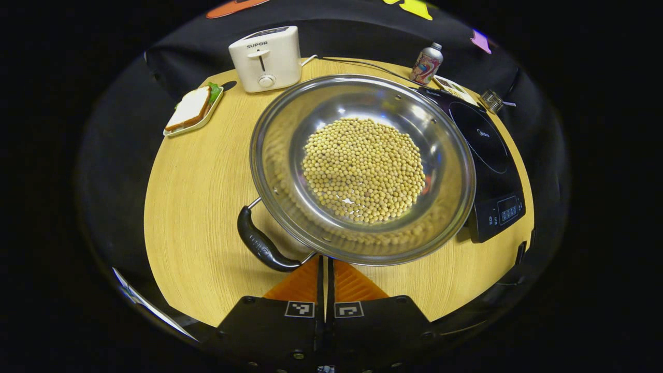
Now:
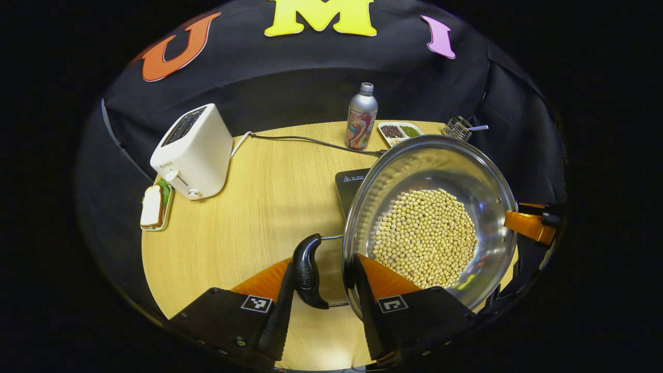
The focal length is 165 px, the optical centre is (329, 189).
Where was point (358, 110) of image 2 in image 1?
[429, 55]
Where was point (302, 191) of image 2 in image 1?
hidden
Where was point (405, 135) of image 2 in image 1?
[454, 89]
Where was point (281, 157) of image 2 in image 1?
[356, 74]
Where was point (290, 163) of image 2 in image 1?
hidden
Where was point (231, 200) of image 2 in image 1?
hidden
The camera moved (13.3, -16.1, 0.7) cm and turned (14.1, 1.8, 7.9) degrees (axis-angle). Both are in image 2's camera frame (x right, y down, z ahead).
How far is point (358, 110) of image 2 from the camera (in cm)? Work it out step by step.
In image 1: (429, 55)
Lens distortion: too large to triangulate
Estimated depth ≈ 30.5 cm
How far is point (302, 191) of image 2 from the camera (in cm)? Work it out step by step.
In image 1: hidden, so can't triangulate
Estimated depth ≈ 32.9 cm
